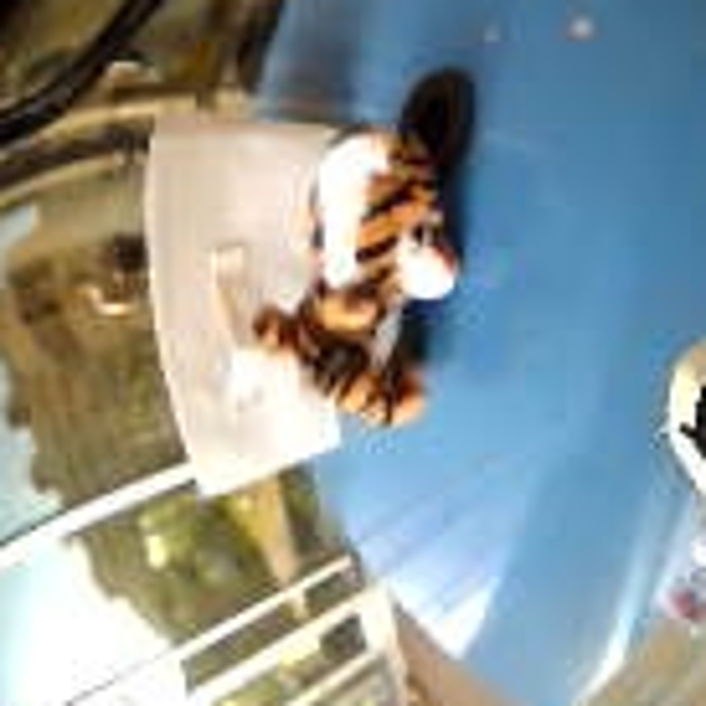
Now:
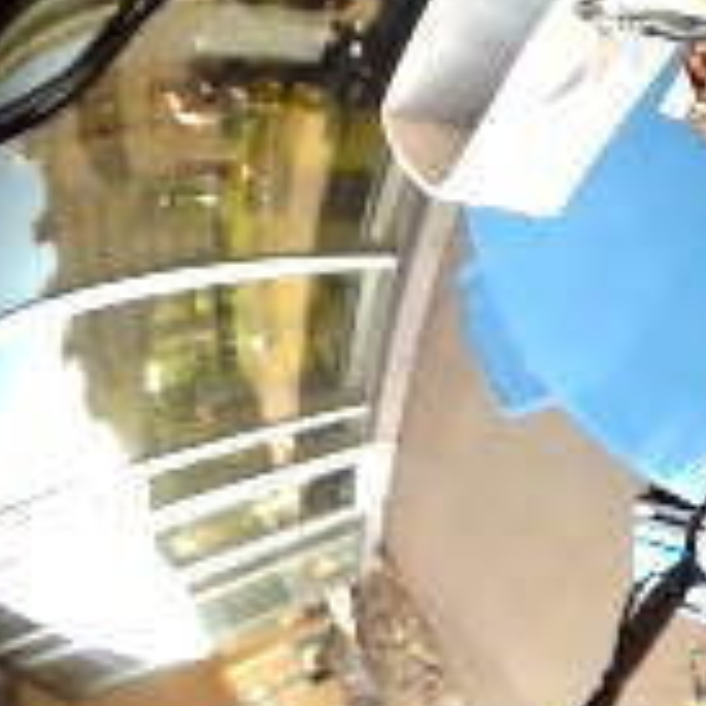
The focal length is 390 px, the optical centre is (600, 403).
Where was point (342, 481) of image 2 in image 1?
[350, 629]
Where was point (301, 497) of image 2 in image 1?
[324, 649]
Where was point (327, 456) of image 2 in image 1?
[337, 606]
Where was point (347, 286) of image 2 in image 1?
hidden
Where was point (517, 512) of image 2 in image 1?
hidden
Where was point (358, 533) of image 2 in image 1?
[382, 673]
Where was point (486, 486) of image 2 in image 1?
hidden
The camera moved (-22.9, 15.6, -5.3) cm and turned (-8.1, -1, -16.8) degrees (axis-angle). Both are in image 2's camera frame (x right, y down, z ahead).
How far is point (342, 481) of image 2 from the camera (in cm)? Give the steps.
Match in image 1: (350, 629)
Lens distortion: too large to triangulate
Estimated depth ≈ 270.7 cm
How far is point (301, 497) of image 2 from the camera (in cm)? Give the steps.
Match in image 1: (324, 649)
Lens distortion: too large to triangulate
Estimated depth ≈ 249.9 cm
